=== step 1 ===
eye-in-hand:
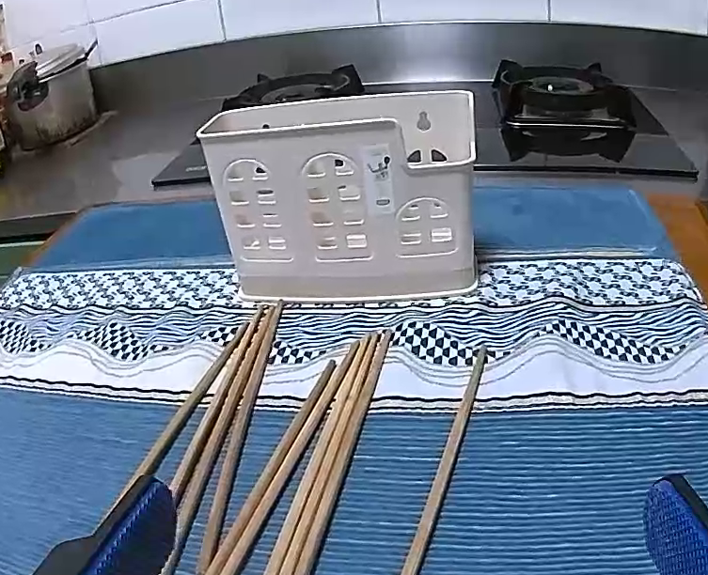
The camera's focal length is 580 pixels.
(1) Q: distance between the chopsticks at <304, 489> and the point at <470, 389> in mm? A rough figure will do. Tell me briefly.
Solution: About 120 millimeters, straight-line.
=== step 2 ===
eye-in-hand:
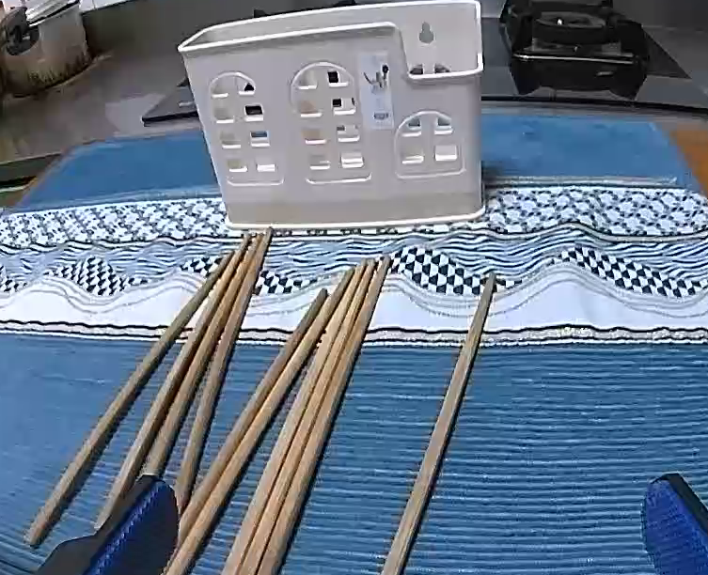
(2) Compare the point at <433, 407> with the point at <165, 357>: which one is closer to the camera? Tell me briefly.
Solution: The point at <433, 407> is nearer.
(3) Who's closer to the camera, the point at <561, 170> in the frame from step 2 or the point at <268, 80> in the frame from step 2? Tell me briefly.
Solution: The point at <268, 80> in the frame from step 2, by the look of it.
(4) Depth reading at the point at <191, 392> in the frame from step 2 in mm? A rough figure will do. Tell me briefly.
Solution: That's 300 millimeters.
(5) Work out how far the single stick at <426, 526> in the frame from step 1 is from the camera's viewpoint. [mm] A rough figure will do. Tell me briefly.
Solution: 271 millimeters, roughly.
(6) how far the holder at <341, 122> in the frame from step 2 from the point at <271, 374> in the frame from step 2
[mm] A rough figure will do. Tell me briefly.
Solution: approx 164 millimeters
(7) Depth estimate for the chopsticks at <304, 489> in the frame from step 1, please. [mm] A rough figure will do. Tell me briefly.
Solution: 299 millimeters or so.
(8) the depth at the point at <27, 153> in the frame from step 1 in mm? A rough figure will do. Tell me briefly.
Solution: Close to 1091 millimeters.
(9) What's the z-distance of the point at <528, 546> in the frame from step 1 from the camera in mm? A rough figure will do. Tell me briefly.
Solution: About 255 millimeters.
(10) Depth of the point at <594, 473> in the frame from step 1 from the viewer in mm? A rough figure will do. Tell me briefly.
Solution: 283 millimeters or so.
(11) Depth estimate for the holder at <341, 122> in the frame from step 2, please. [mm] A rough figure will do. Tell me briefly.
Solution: It's 357 millimeters away.
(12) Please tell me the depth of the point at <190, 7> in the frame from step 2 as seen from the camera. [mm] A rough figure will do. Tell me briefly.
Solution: 1058 millimeters.
